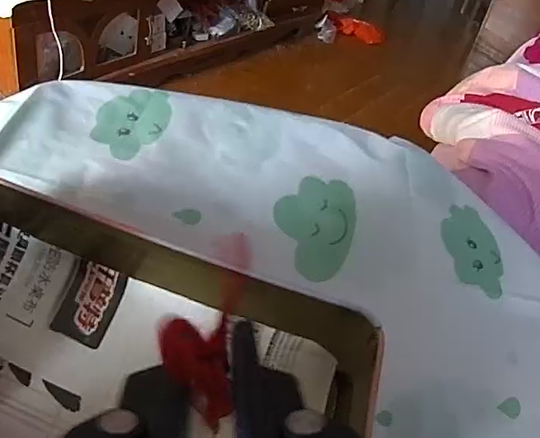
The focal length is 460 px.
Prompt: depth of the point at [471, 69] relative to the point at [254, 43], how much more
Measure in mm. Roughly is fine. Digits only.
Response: 709

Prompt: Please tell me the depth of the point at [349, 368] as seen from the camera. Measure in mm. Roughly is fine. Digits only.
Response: 169

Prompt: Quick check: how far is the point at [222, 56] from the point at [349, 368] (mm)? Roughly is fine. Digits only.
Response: 1527

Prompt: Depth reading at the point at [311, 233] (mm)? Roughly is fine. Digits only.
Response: 232

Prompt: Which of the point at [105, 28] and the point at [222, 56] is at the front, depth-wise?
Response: point at [105, 28]

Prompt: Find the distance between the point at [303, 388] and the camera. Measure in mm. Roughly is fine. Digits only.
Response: 172

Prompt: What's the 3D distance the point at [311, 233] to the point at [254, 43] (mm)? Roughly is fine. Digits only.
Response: 1568

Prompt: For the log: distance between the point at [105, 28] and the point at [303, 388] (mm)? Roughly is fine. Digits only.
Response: 1164

